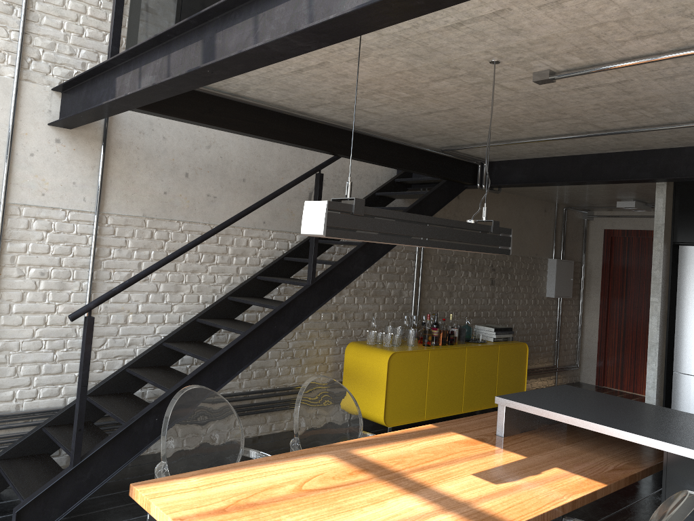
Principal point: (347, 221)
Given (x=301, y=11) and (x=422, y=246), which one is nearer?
(x=301, y=11)

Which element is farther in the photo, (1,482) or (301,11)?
(1,482)

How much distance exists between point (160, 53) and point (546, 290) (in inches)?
257

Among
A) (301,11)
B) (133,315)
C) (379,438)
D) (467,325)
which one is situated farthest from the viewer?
(467,325)

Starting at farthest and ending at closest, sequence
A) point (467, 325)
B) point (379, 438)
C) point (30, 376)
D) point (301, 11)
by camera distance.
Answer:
1. point (467, 325)
2. point (30, 376)
3. point (379, 438)
4. point (301, 11)

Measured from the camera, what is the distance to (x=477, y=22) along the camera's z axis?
2.25 metres

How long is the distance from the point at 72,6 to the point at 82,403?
257 cm

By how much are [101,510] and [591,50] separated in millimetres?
3514

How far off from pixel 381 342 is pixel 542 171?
2.08m

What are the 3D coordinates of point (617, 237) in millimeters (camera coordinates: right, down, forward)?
(3832, 221, 8510)

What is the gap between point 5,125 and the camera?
3743 millimetres

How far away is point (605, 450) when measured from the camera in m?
2.88

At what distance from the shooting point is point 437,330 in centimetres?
569

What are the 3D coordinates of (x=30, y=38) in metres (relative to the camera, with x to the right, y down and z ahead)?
(-2.02, -1.17, 3.83)

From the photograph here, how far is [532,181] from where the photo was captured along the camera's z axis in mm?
4912

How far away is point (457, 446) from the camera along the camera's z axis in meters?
2.76

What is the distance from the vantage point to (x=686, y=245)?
521cm

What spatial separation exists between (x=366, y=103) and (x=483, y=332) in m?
3.66

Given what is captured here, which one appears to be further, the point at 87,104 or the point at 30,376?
the point at 30,376

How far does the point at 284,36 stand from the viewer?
1.93 m

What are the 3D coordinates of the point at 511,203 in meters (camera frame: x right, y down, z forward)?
(2.04, -0.23, 7.45)

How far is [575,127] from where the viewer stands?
3.76 metres

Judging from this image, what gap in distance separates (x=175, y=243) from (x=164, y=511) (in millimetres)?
2832
